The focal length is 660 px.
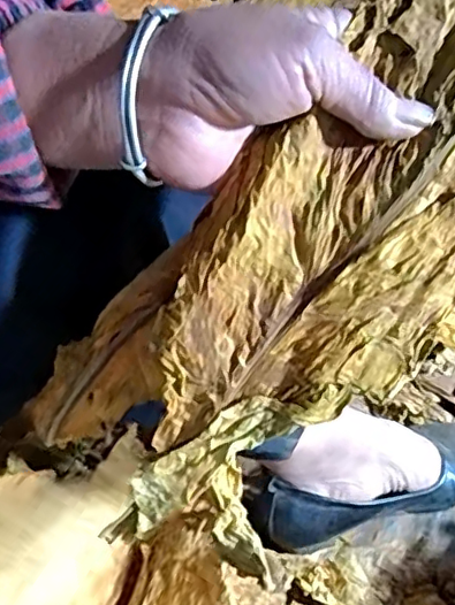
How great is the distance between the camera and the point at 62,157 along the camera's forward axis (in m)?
0.27

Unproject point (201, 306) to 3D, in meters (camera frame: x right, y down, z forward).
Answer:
(-0.010, 0.002, 0.270)

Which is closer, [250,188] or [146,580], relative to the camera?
[250,188]

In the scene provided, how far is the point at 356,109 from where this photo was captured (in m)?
0.25

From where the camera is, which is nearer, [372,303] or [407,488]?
[372,303]

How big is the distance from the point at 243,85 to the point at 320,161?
0.05 metres

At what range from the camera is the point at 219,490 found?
0.29m

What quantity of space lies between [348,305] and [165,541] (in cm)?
35.3

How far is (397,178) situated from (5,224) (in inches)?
6.86

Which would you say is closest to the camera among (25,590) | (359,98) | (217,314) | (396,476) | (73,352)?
(359,98)

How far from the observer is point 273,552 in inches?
22.15

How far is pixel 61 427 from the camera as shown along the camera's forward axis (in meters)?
0.32

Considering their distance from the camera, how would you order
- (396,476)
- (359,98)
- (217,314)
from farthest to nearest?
(396,476) > (217,314) > (359,98)

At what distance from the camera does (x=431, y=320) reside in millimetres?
271

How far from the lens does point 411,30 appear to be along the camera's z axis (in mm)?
262

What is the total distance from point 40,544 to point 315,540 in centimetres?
21.5

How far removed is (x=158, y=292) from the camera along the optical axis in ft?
0.98

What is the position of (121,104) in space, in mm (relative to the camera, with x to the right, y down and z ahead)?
(-38, -73, 247)

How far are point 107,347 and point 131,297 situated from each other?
0.091ft

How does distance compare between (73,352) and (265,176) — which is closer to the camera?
(265,176)

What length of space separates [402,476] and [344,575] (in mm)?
109

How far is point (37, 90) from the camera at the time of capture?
10.13 inches

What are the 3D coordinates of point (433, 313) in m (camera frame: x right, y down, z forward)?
(0.086, 0.005, 0.270)
